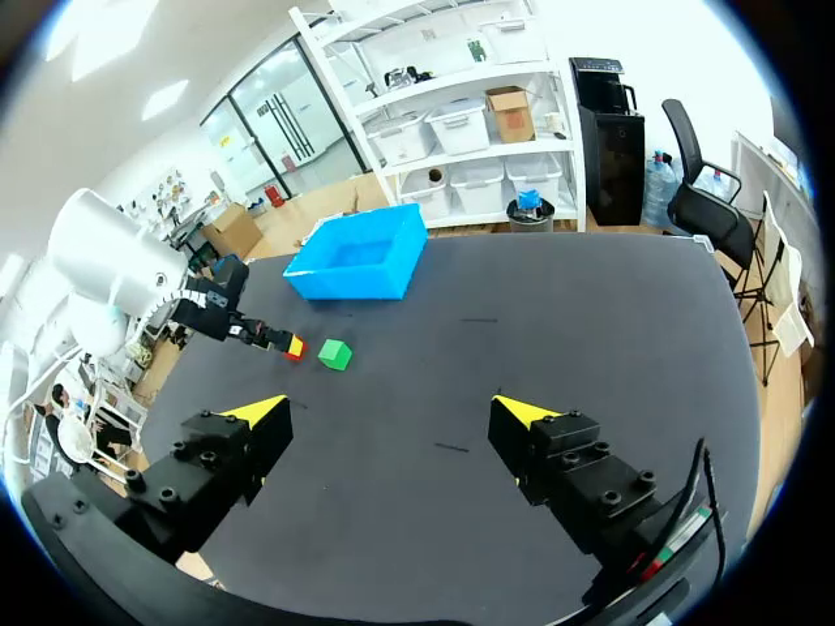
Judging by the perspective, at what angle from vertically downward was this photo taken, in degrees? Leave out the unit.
44
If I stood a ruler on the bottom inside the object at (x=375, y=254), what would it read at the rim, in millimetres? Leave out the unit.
69
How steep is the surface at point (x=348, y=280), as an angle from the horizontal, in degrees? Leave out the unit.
90
